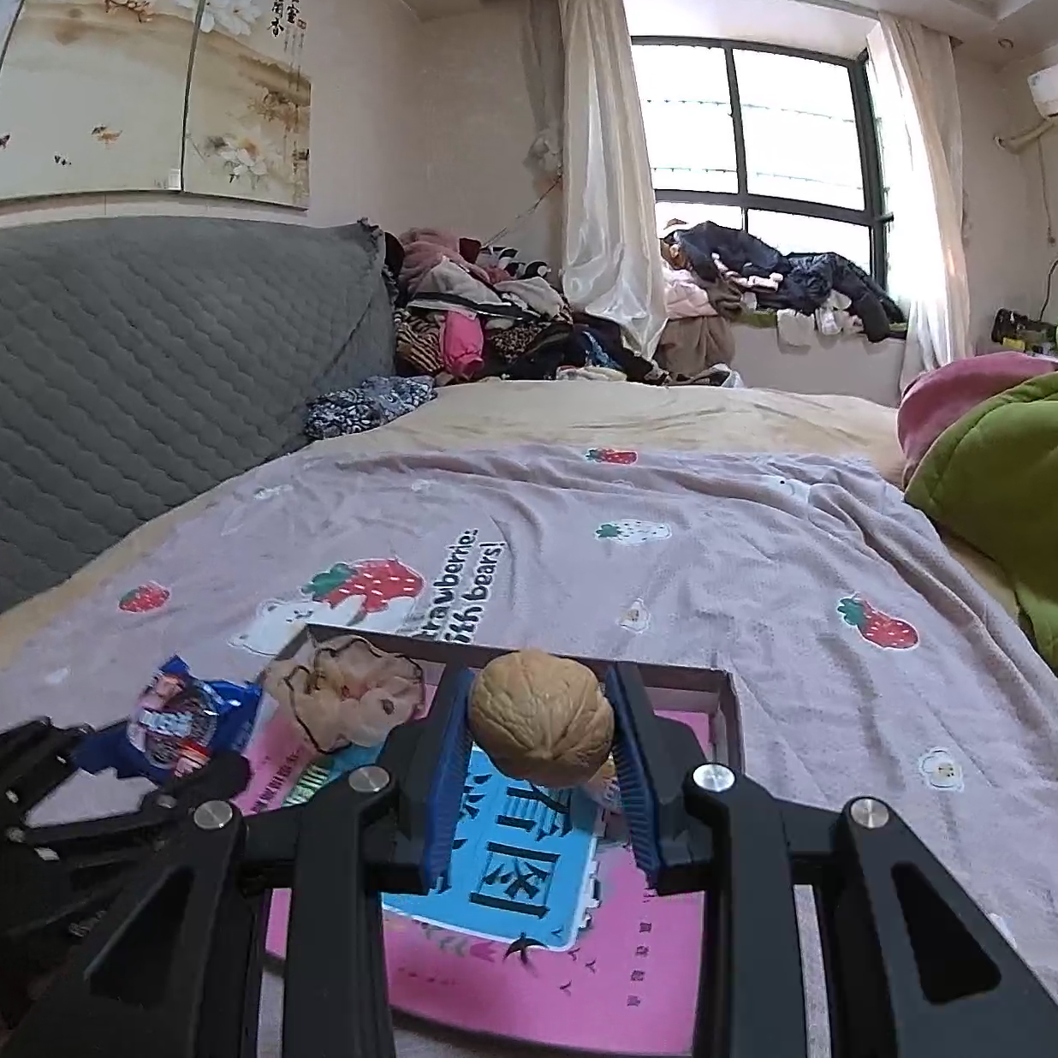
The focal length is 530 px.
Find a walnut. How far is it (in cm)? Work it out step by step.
Pixel: (540, 729)
Endpoints: (470, 697), (611, 738)
Apparent span = √((611 - 470)² + (738 - 697)²) = 147 px
Actual span ≈ 2.9 cm
Depth = focal length · actual span / apparent span = 530 · 2.9 / 147 = 10.5 cm
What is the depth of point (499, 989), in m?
0.17
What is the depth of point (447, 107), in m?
2.00
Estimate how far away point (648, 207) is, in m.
1.99
